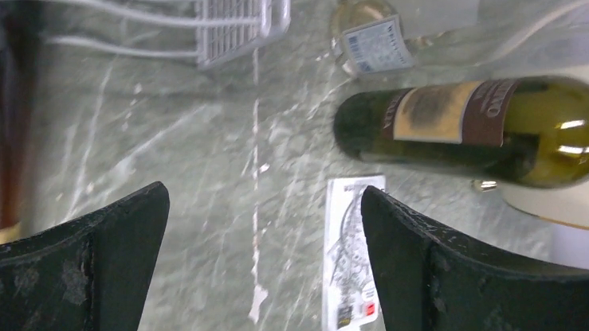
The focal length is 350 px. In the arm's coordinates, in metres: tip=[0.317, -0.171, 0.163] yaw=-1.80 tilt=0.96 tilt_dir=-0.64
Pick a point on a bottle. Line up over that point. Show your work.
Bottle: pixel (516, 131)
Spot straight below the gripper: (177, 164)
Gap right in the image ≈ 0.158 m
Gap up in the image ≈ 0.029 m
Image right, in the arm's axes = (cos(yaw), sin(yaw)) = (cos(-1.80), sin(-1.80)) = (-0.227, -0.974)
Image up, in the arm's axes = (-sin(yaw), cos(yaw)) = (0.974, -0.227)
Move = gap right × image right + gap up × image up = 0.158 × (-0.227, -0.974) + 0.029 × (0.974, -0.227) = (-0.008, -0.160) m
Target = tip + move = (0.317, -0.171) + (-0.008, -0.160) = (0.309, -0.331) m
Distance to move = √((-0.008)² + (-0.160)²) = 0.160 m
Lined up before the move (within 0.02 m)? 0.160 ≥ 0.02, so no
